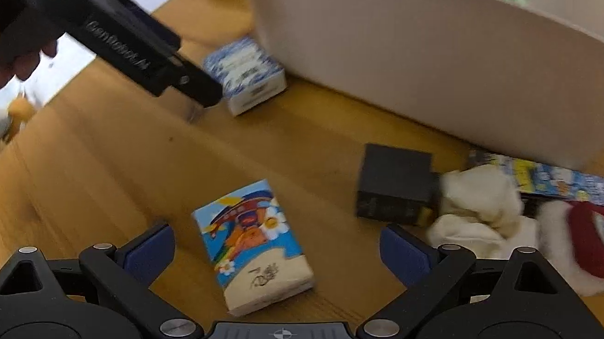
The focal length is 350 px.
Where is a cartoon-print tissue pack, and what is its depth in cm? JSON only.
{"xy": [252, 246], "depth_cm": 17.8}
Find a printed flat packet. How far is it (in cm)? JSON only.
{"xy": [571, 180], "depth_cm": 15.6}
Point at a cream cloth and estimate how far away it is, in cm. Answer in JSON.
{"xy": [476, 214], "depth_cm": 14.9}
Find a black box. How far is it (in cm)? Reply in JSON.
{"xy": [393, 189], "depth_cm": 17.2}
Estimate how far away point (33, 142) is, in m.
0.297
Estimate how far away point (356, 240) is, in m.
0.191
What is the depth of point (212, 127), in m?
0.260
